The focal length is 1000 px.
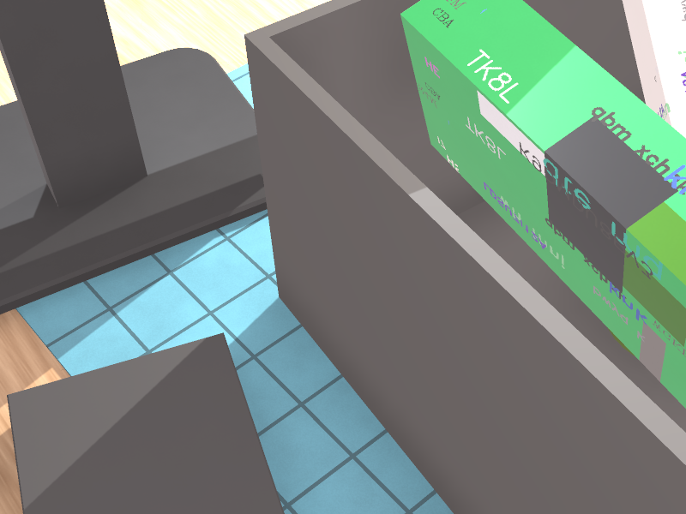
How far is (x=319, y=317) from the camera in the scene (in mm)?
497

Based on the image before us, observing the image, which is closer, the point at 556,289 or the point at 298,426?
the point at 298,426

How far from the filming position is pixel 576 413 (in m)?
0.31

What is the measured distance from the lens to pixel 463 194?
1.862 feet

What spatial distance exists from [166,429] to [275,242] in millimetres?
108

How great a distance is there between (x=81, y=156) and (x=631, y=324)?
329 mm

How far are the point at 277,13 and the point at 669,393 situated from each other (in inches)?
15.92

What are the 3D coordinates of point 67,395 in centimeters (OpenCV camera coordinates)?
(-13.3, 6.7, 48.0)

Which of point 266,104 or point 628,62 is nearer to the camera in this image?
point 266,104

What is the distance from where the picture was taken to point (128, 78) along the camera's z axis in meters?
0.67

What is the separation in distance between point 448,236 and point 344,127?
0.07m

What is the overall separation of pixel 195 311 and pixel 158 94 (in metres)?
0.18

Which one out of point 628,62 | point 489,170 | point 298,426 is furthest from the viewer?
point 628,62

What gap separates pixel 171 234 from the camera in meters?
0.56

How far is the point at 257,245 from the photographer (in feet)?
1.87

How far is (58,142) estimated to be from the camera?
55.3cm

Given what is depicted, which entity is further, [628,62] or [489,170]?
[628,62]

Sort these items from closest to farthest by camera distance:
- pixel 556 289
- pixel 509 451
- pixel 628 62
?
pixel 509 451
pixel 556 289
pixel 628 62

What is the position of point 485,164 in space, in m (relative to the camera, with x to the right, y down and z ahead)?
(0.060, -0.039, 0.417)

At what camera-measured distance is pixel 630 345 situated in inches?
15.64

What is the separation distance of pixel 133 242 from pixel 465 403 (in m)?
0.25

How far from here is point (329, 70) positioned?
0.45m

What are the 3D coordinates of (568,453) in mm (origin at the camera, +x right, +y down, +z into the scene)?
(74, 65, 330)
